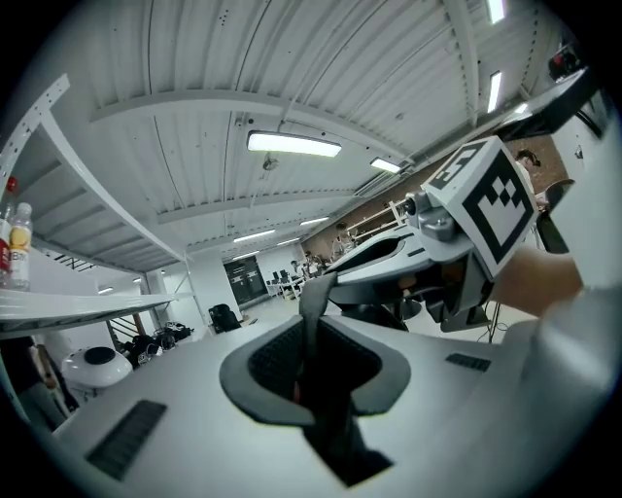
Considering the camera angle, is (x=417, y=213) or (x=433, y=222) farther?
(x=417, y=213)

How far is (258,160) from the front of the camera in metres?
1.947

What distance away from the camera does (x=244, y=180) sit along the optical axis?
2.271 m

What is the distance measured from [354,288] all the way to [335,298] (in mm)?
25

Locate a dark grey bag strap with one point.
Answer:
(318, 291)

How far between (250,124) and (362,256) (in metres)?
1.924

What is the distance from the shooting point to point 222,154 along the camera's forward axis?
1.522 m

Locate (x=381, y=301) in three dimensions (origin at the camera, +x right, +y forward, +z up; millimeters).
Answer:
(58, 108, -44)

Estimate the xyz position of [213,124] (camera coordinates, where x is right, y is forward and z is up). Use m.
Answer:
(-0.984, 1.066, 1.258)

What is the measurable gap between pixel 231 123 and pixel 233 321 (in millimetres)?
3016

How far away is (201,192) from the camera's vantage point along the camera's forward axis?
2.028m

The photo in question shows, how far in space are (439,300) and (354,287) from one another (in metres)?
0.080

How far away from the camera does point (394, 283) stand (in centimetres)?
10.1

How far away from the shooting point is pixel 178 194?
175.9 centimetres

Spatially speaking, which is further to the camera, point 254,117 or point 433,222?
point 254,117

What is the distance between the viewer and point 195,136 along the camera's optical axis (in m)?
1.097

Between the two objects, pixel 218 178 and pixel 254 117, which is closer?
pixel 254 117

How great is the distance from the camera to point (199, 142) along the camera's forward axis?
3.913 feet
